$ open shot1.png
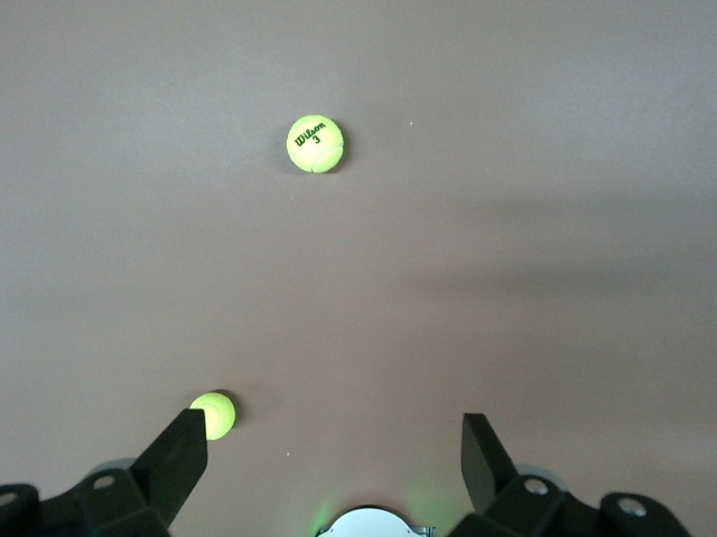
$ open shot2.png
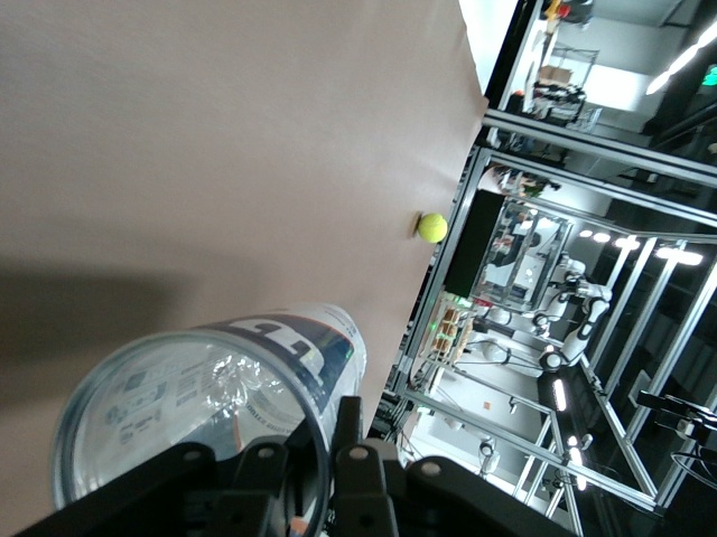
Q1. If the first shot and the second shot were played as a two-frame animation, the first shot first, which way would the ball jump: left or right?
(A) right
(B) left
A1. (A) right

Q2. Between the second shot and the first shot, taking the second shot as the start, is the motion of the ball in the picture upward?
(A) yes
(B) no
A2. (A) yes

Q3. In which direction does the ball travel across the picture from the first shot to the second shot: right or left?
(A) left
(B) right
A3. (B) right

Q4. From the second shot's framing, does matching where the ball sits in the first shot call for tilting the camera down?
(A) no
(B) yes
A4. (B) yes

